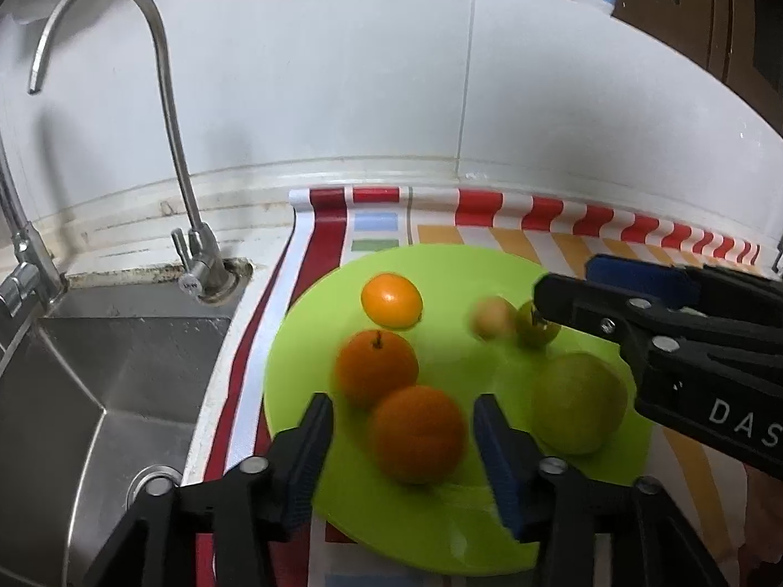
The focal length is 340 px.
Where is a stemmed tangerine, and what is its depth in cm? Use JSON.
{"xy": [376, 365], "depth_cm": 14.9}
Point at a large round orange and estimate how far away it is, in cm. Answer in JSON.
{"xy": [417, 434], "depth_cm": 11.9}
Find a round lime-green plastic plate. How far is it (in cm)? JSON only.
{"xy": [463, 536], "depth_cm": 11.3}
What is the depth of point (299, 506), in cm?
7.4
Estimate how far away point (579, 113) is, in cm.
25.4
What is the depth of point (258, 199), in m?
0.293
